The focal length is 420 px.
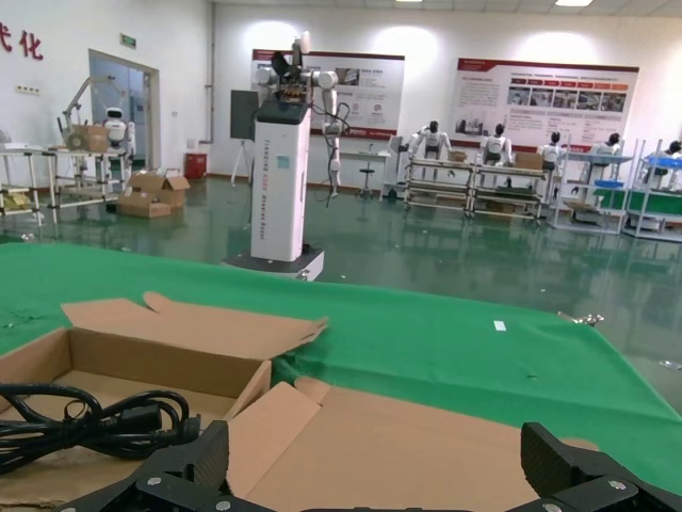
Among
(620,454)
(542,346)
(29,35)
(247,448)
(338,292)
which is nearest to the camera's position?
(247,448)

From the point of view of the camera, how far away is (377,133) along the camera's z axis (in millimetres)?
6523

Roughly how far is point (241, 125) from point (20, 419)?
6665 mm

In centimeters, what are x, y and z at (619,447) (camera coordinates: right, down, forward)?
(28.6, 19.6, 42.7)

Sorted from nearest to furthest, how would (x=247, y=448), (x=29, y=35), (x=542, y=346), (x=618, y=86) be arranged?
(x=247, y=448), (x=542, y=346), (x=29, y=35), (x=618, y=86)

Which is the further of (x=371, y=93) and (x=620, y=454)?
(x=371, y=93)

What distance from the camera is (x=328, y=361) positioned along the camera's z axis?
0.55 metres

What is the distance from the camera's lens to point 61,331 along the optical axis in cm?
47.7

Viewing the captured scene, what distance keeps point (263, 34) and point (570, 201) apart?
5.20 metres

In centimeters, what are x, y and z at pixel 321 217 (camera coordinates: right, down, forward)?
(-27.4, -51.4, 521.0)

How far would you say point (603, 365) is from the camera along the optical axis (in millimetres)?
587

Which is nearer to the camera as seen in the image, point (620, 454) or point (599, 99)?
point (620, 454)

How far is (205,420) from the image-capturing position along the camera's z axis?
42.4 centimetres

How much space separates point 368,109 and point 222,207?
2770mm

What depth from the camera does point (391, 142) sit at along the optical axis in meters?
6.39

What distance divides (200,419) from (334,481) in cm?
14.7

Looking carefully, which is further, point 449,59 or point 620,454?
point 449,59

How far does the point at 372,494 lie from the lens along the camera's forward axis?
0.33 metres

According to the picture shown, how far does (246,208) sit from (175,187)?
89.7 cm

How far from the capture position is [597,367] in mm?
583

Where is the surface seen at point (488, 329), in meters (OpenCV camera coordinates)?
(0.238, 0.116, 0.683)

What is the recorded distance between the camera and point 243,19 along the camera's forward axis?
655.6 cm

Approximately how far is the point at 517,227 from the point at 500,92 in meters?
2.14
